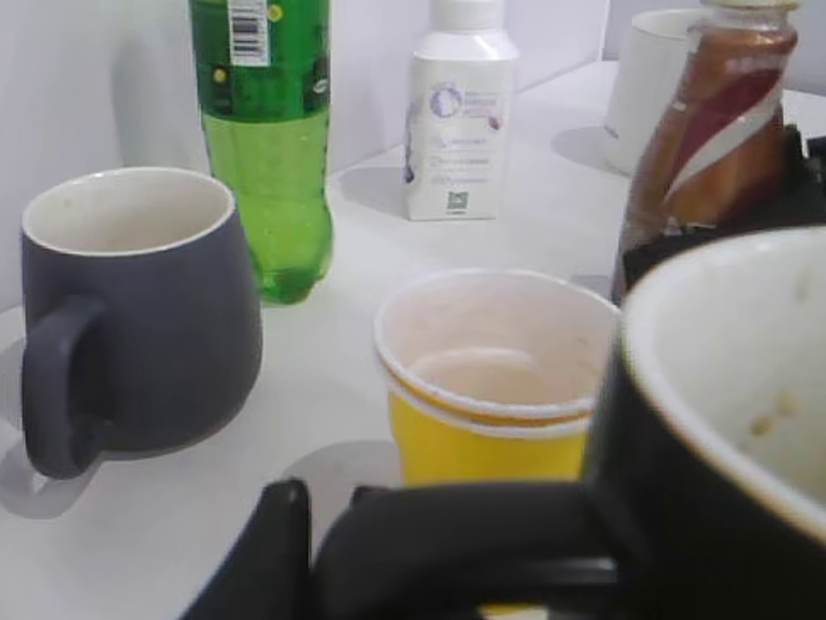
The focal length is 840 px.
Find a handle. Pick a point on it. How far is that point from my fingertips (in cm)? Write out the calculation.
Where the fingertips would meet: pixel (328, 567), depth ≈ 12.0 cm
Handle: pixel (63, 438), depth ≈ 27.2 cm
Forward = object depth - fingertip depth = 27.2 - 12.0 = 15.2 cm
Right of the fingertips ≈ -8.2 cm
Down from the fingertips ≈ 0.3 cm
Distance = √(forward² + right² + down²) = √(15.2² + (-8.2)² + 0.3²) = 17.3 cm
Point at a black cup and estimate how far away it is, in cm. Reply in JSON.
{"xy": [692, 569], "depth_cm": 7.3}
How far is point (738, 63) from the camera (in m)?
0.331
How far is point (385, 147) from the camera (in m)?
0.605
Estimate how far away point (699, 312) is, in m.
0.106
